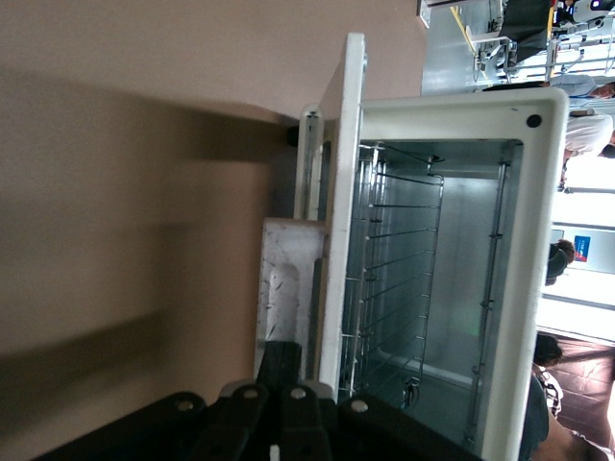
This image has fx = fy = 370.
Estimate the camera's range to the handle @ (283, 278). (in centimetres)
16.1
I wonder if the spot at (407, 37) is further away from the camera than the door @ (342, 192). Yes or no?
Yes.
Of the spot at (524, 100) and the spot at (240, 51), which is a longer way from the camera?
spot at (240, 51)
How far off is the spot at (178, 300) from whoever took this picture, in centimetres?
25.0
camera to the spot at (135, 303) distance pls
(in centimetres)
22.3
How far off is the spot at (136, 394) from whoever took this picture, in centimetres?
23.1
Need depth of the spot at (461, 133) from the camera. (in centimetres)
23.3
